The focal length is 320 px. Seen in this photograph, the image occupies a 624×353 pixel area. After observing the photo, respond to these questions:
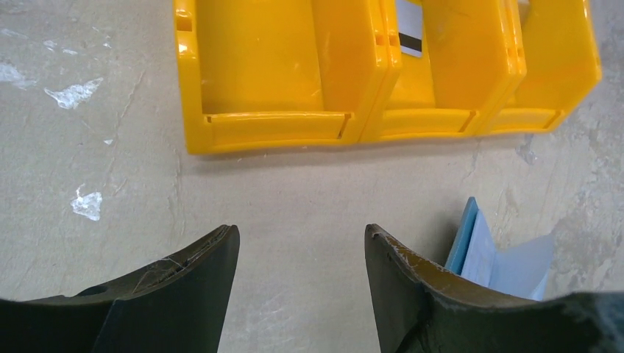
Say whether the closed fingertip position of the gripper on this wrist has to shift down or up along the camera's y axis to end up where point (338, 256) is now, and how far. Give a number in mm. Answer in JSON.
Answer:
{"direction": "down", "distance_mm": 37}

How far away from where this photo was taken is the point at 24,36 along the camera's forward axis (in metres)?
0.188

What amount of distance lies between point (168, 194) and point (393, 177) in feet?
0.602

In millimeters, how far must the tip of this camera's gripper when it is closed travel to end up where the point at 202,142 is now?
88

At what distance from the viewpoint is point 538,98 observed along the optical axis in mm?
318

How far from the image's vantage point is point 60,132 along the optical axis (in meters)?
0.191

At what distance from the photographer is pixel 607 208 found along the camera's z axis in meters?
0.413

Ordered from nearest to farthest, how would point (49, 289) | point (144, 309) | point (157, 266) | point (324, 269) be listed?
point (144, 309)
point (157, 266)
point (49, 289)
point (324, 269)

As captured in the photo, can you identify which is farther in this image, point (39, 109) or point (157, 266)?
point (39, 109)

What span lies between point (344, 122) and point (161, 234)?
0.472 feet

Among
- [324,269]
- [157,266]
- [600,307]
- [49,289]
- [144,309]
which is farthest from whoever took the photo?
[324,269]

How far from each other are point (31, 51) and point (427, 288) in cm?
25.1

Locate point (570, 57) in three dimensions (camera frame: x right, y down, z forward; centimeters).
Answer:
(23.7, -11.4, 29.2)

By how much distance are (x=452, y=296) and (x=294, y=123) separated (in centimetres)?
15.8

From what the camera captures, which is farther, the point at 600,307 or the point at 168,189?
the point at 168,189

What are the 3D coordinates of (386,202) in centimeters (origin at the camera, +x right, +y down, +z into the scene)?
(6.2, 2.0, 27.9)

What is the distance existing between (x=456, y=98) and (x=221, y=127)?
0.209 meters

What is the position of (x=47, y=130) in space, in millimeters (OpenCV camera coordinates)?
(-163, -30, 189)

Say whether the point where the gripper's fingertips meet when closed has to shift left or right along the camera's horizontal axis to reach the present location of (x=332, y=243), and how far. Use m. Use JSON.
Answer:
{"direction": "right", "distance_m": 0.020}

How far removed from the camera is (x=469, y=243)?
10.29 inches

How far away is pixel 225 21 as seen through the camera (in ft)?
0.767

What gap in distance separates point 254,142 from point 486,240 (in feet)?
0.743

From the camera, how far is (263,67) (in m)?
0.243

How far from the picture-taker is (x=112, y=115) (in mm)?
202

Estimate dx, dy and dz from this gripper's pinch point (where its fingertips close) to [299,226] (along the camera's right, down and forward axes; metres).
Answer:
(-0.006, 0.012, 0.098)

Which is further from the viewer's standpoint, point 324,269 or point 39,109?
point 324,269

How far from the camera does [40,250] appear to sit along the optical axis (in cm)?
18.3
